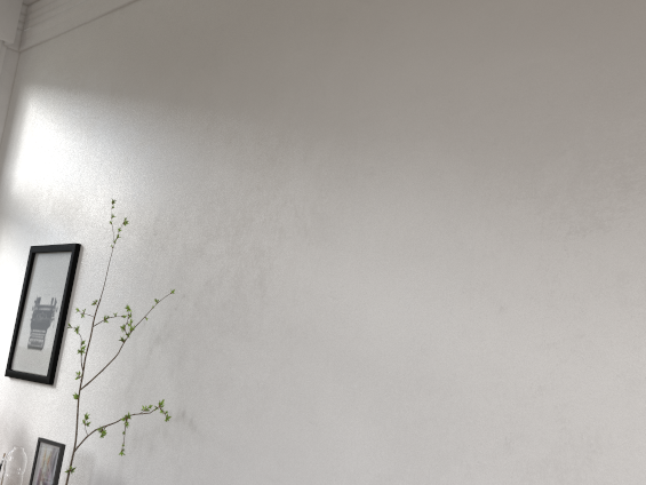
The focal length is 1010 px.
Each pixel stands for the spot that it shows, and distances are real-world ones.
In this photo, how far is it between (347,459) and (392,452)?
0.23 meters

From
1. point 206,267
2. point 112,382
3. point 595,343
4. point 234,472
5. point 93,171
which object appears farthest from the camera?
point 93,171

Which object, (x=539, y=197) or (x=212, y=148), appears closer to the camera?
(x=539, y=197)

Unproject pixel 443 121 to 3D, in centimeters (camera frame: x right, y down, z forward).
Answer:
(43, -43, 370)

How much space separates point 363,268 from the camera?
151 inches

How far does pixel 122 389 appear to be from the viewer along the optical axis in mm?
5001

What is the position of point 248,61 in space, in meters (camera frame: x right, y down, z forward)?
(-0.35, -0.86, 4.81)

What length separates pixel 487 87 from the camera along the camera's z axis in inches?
141

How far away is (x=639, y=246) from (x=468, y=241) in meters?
0.66

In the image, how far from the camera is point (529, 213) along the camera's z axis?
10.8 ft

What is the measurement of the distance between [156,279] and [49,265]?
1.26 meters

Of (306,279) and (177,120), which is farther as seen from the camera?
(177,120)

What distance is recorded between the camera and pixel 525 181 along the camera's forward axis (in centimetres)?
333

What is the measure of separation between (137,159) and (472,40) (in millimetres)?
2357

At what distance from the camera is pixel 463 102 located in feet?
11.9

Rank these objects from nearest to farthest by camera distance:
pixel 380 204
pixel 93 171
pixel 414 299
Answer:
pixel 414 299
pixel 380 204
pixel 93 171

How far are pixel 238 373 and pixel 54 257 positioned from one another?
2.12 metres

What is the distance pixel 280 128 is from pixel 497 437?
187 centimetres

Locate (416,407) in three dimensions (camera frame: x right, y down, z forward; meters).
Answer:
(0.32, 0.56, 3.46)

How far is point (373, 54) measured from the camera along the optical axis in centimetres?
410

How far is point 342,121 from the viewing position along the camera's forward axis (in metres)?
4.15

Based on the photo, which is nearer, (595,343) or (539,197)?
(595,343)

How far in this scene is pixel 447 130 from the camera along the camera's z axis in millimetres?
3669
